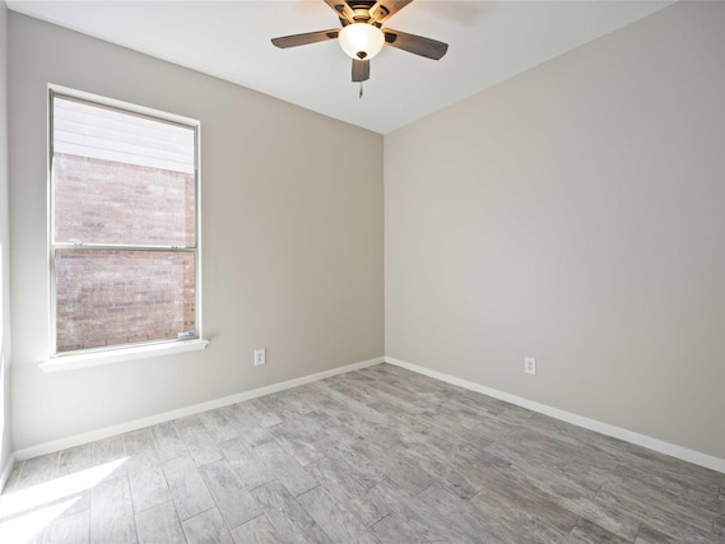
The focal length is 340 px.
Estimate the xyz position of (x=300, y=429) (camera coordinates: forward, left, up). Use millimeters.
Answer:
(2455, 438, -1128)

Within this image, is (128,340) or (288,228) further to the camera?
(288,228)

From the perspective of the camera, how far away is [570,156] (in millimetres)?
2406

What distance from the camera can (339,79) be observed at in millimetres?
2838

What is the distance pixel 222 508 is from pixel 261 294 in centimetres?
172

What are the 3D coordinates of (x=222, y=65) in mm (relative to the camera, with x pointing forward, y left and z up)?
(2680, 1070, 1592)

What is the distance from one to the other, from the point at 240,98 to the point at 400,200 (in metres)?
1.83

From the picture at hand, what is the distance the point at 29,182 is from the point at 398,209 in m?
2.96

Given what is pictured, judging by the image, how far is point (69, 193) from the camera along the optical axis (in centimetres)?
234

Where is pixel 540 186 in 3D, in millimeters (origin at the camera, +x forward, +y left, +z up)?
(2579, -1398, 667)

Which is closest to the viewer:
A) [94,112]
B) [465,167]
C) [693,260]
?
[693,260]

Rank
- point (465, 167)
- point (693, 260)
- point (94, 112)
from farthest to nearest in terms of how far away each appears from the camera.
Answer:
point (465, 167)
point (94, 112)
point (693, 260)

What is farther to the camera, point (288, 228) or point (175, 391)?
point (288, 228)

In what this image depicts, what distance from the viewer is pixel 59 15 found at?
2182 millimetres

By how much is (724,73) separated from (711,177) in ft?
1.86

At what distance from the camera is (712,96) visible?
1.81 metres

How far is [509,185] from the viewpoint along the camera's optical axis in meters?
2.79

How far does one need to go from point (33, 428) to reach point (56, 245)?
1.14 metres

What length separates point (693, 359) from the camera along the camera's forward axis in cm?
190

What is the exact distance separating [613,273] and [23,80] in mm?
3903

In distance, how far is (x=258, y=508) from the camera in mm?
1678

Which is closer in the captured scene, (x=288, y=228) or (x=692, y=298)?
(x=692, y=298)

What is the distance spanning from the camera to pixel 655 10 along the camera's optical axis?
1980 mm
